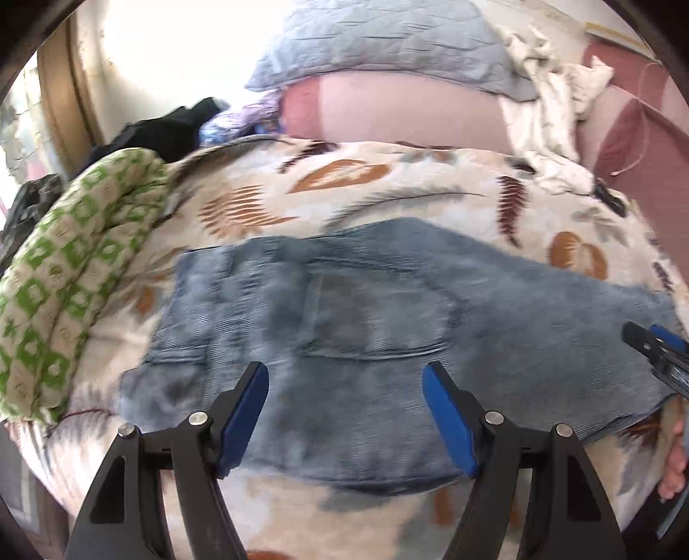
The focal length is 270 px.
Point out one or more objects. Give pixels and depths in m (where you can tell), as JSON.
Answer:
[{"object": "rolled green-and-white patterned quilt", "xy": [65, 276]}, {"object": "crumpled white cloth", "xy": [551, 121]}, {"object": "back pocket", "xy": [379, 319], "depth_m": 0.188}, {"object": "grey quilted pillow", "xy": [388, 43]}, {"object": "cream blanket", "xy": [388, 181], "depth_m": 0.382}, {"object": "pink cushion", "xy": [388, 112], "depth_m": 0.453}]

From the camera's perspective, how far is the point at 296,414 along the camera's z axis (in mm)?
141

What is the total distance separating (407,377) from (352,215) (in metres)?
0.231

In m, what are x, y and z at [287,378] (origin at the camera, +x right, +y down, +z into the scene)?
(-0.034, 0.050, 0.154)

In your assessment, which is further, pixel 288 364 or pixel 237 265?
pixel 237 265

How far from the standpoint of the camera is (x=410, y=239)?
0.259 metres

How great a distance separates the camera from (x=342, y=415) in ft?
0.467

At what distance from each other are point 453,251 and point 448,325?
9.7 centimetres

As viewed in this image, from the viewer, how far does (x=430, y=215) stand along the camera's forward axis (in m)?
0.319

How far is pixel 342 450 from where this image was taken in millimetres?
126

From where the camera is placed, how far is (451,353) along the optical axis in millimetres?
170

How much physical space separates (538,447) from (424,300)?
15.9 cm

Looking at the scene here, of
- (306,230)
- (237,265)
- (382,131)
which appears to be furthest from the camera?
(382,131)

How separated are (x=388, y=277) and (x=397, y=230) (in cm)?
6.5

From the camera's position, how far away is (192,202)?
372 millimetres

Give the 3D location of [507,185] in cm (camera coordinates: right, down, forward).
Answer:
(29.1, -19.9, 37.3)

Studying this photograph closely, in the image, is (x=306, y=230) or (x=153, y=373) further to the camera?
(x=306, y=230)

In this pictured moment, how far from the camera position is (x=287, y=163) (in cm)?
46.2
